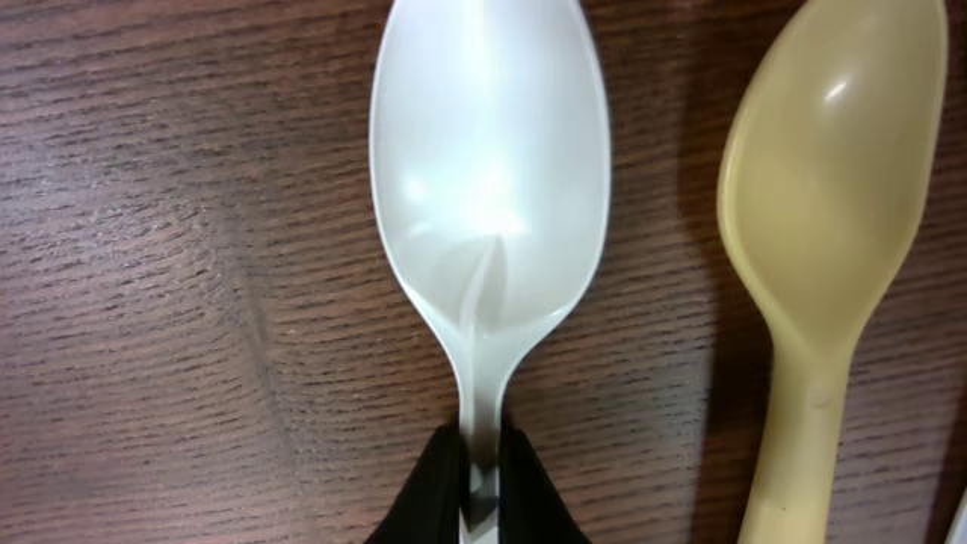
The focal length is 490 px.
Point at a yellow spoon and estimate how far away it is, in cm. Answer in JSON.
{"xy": [824, 179], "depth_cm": 7.7}
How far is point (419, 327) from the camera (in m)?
0.092
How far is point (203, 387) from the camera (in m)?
0.094
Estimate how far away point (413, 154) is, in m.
0.077
